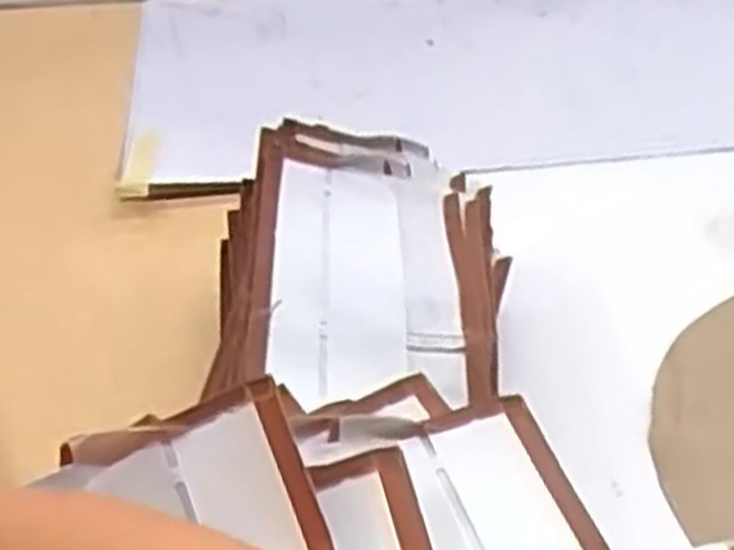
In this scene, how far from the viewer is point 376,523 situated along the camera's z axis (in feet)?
1.128

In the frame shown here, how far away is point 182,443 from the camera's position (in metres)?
0.346

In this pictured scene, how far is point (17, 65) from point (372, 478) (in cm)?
66.4

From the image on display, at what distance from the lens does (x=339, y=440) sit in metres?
0.372

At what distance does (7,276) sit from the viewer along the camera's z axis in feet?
2.217

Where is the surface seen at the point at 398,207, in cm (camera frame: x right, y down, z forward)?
(1.7, -3.6, 53.3)

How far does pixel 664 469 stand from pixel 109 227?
15.23 inches

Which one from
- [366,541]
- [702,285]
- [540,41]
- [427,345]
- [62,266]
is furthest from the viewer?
[540,41]

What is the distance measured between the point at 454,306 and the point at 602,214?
0.205 meters

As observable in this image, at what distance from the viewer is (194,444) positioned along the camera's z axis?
0.346 meters

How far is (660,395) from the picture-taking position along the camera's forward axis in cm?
54.5

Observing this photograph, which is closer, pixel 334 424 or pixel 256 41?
pixel 334 424

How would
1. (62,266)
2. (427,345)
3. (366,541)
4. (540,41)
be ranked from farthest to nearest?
(540,41)
(62,266)
(427,345)
(366,541)

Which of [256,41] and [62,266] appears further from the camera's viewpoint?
[256,41]

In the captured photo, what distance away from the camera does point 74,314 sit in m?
0.670

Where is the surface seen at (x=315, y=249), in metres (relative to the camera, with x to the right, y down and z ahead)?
(-0.025, -0.012, 0.499)

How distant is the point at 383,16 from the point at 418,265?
382 mm

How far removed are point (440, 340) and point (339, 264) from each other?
68 millimetres

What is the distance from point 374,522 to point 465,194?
25.6cm

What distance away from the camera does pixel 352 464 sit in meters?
0.347

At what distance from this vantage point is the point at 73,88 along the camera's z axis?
2.904 ft

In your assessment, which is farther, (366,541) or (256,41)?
(256,41)

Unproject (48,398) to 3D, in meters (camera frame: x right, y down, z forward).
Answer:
(-0.213, 0.083, 0.681)
